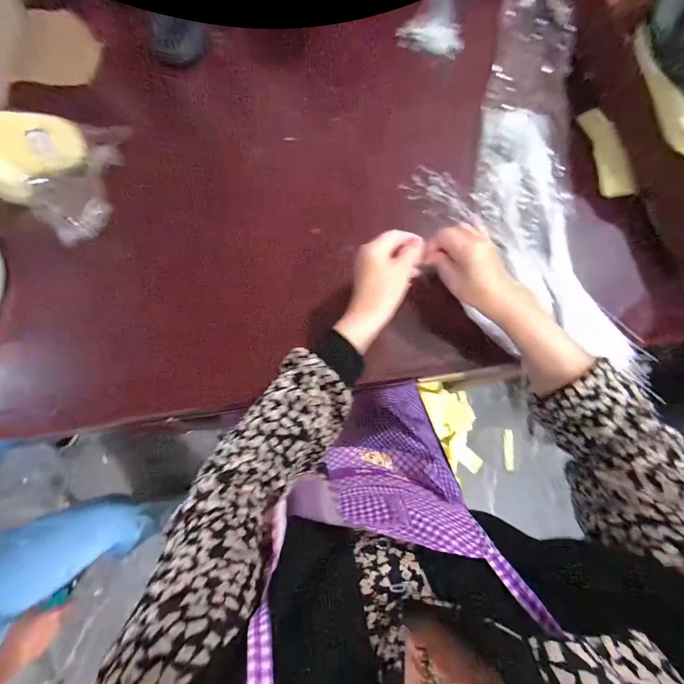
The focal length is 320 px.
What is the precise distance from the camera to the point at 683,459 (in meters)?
0.283

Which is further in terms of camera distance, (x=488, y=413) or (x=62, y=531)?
(x=488, y=413)

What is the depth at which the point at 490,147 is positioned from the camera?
1.658ft

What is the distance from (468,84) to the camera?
54.6cm

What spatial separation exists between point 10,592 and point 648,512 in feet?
3.298

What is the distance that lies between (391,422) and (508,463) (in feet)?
2.496

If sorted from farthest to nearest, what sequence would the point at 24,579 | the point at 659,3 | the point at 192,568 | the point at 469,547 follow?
1. the point at 24,579
2. the point at 659,3
3. the point at 469,547
4. the point at 192,568

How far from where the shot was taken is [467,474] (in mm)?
1120

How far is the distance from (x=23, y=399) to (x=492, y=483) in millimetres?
1369

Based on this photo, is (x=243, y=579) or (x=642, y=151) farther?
(x=642, y=151)

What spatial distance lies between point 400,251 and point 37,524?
957 millimetres

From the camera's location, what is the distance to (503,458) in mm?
1122

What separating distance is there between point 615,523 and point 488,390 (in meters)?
0.957

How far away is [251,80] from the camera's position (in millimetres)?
667

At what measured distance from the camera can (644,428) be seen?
0.301 m

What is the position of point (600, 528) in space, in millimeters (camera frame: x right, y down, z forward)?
(212, 154, 262)

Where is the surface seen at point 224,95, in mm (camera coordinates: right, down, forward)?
(-251, -525, 678)

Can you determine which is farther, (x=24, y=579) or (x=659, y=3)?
(x=24, y=579)

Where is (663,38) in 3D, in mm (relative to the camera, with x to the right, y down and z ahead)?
(406, -383, 402)

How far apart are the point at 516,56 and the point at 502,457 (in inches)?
43.30

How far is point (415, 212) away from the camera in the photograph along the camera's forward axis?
0.485 m

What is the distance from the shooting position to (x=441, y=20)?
57.6cm

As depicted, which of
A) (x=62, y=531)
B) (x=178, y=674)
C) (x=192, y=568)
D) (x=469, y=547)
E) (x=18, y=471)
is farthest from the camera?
(x=18, y=471)
